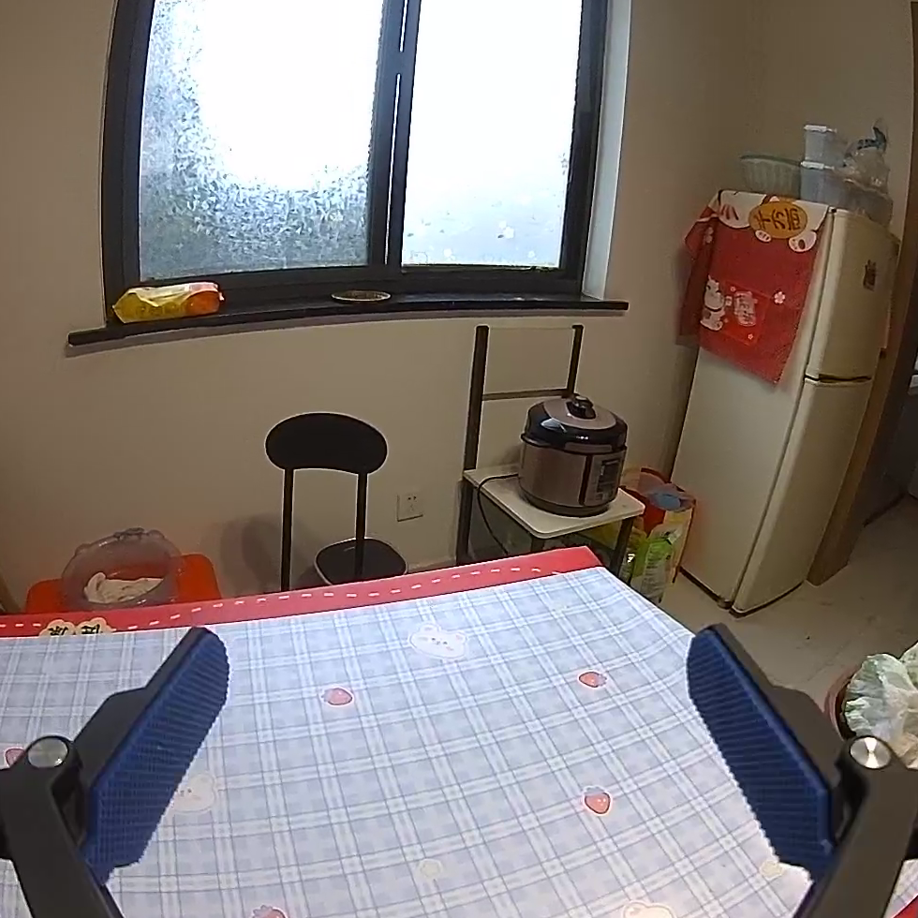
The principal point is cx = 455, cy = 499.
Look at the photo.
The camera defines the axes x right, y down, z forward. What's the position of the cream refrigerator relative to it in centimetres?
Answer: [92.6, -6.3, 158.7]
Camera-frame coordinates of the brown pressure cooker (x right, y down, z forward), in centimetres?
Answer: [27.0, -8.0, 138.1]
